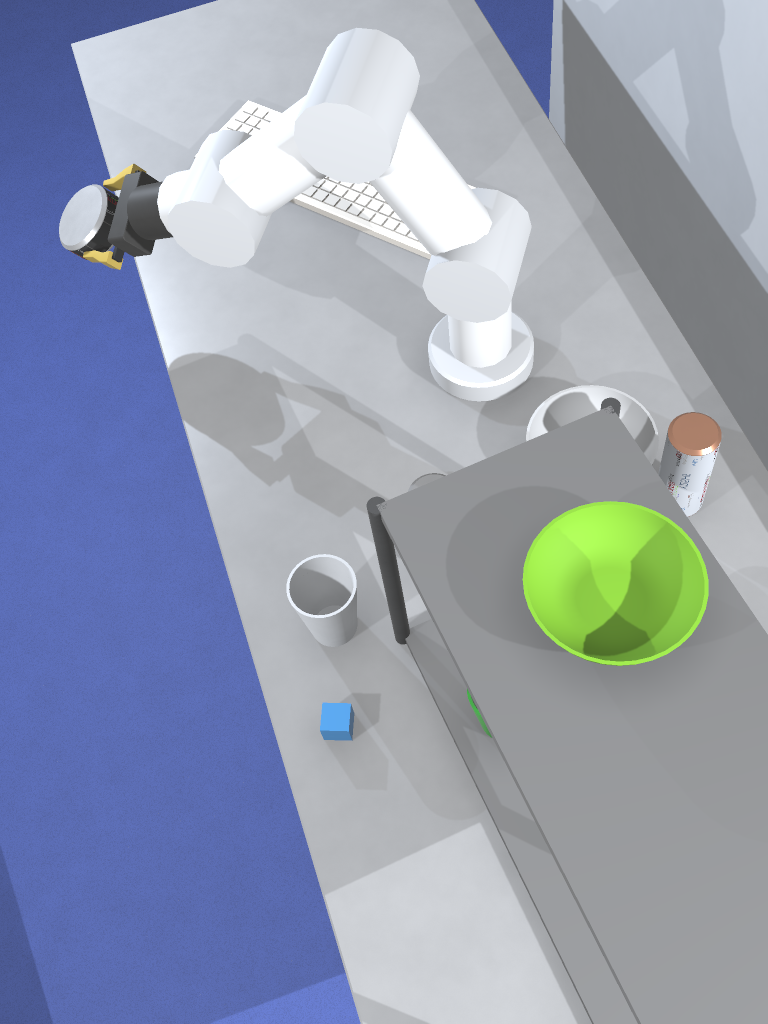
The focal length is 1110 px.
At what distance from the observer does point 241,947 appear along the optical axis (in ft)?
6.024

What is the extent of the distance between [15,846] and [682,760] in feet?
4.897

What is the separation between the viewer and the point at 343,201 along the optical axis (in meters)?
1.492

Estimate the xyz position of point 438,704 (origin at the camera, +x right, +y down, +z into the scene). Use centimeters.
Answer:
(5.5, 19.5, 112.9)

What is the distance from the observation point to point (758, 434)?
175.5cm

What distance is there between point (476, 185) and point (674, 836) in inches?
38.91

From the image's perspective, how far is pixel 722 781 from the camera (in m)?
0.802

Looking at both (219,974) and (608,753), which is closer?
(608,753)

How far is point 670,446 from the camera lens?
1127 millimetres

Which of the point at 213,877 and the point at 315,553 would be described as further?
the point at 213,877

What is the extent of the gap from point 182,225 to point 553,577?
564 mm

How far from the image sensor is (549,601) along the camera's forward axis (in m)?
0.873

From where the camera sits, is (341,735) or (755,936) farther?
(341,735)

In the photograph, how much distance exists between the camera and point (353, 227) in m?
1.487

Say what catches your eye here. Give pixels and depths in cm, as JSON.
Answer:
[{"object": "bowl", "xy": [615, 583], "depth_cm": 88.3}, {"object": "cube", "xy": [337, 721], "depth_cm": 111.4}]

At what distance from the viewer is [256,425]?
4.404 ft

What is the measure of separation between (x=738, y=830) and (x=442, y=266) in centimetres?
63.2

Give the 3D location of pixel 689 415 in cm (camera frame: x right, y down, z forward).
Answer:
(31.0, -9.8, 113.1)
